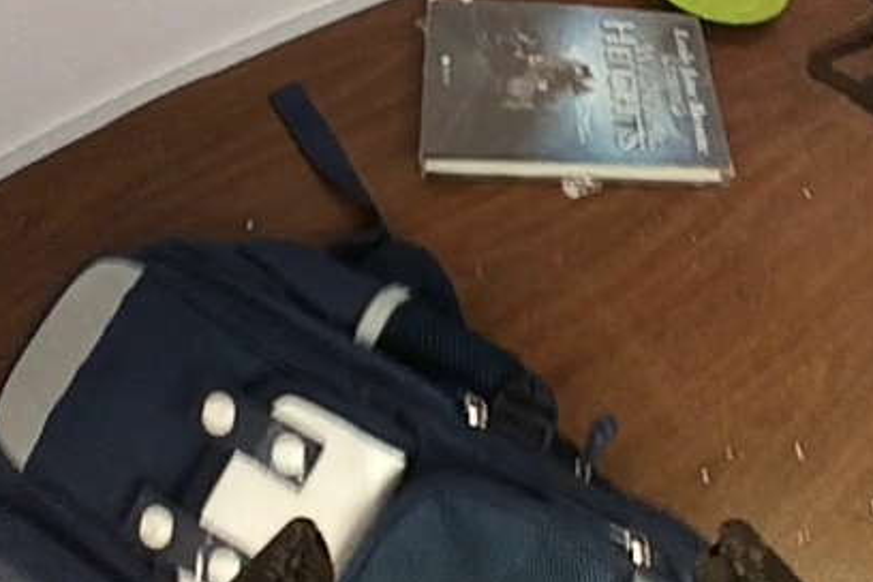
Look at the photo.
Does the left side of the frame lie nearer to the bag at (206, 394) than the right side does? Yes
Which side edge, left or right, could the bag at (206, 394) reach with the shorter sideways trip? Left
